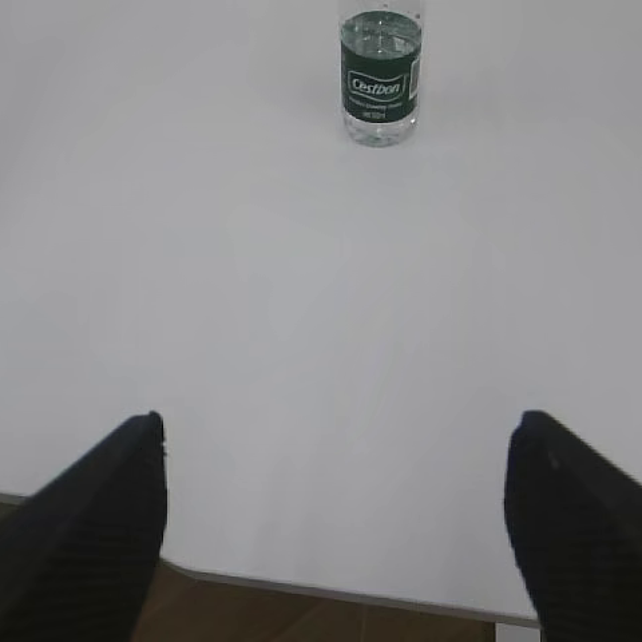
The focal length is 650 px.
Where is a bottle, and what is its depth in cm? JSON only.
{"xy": [380, 32], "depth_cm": 44.0}
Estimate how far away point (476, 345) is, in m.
0.398
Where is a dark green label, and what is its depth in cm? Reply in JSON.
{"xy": [380, 87], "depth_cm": 46.7}
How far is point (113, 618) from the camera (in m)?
0.090
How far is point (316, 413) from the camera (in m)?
0.373
